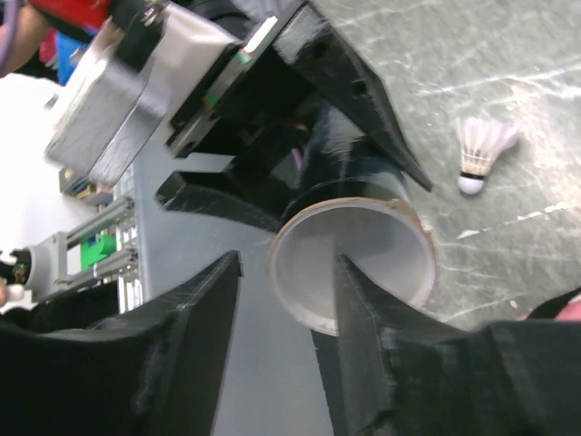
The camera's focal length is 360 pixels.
- 2 m — is the point at x=24, y=271 closer than that to the camera? Answer yes or no.
- yes
- how far away is the point at x=119, y=122 from the camera in this shot
- 0.111 m
- For this image, determine the depth of the point at x=379, y=184.
- 0.149 m
- If I'm looking through this camera, how far away is the point at x=341, y=246?
- 0.149 m
